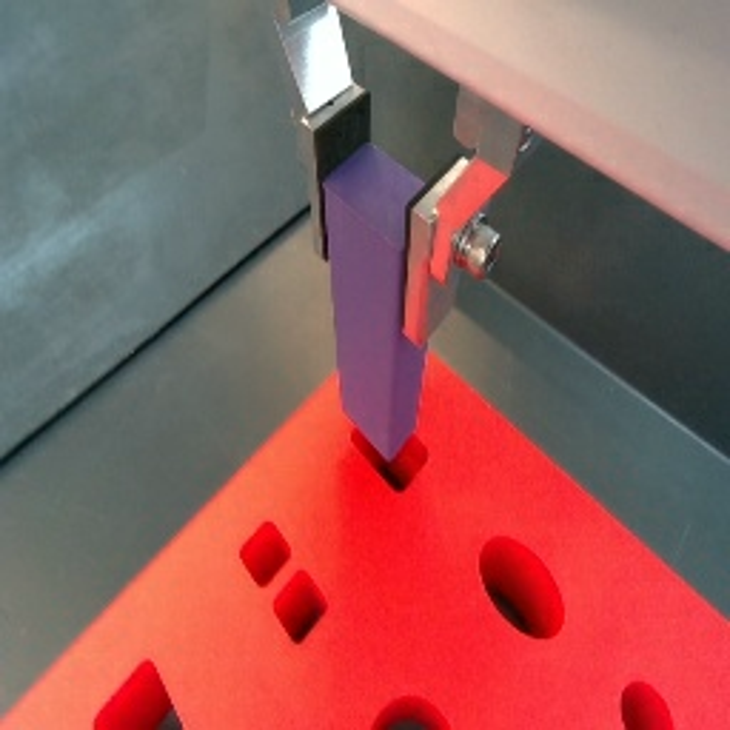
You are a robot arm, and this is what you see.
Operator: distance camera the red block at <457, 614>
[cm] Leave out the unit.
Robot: 18.2
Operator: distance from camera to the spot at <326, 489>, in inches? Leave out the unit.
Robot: 8.4
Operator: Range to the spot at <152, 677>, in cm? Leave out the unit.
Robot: 18.9
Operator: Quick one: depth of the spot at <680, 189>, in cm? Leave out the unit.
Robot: 6.2
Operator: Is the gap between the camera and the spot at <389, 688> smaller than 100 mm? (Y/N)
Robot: N.
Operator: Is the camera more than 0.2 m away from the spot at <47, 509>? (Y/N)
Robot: Y.
